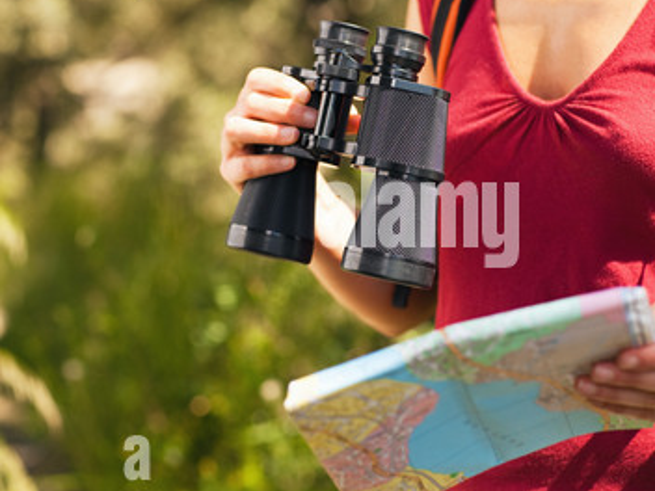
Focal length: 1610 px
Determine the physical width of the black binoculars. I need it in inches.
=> 7
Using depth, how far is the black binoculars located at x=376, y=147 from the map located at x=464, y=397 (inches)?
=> 8
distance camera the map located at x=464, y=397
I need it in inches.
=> 42
